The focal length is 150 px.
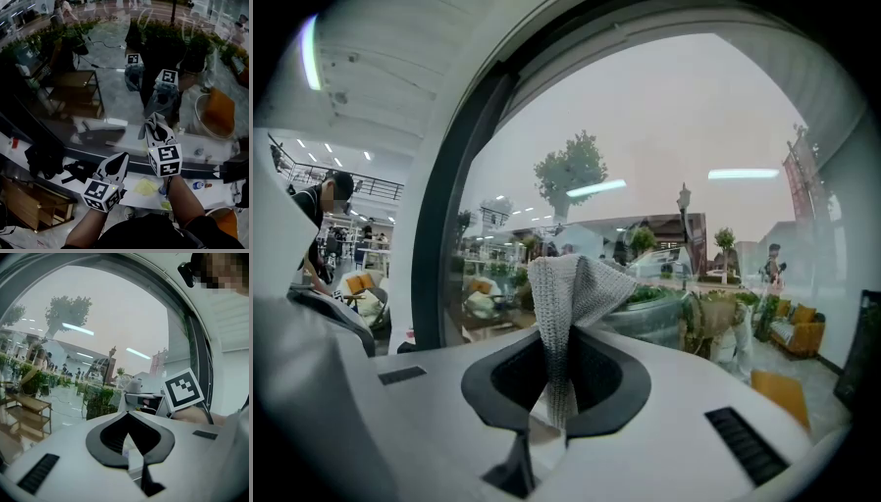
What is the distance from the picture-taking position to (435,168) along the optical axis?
0.491m
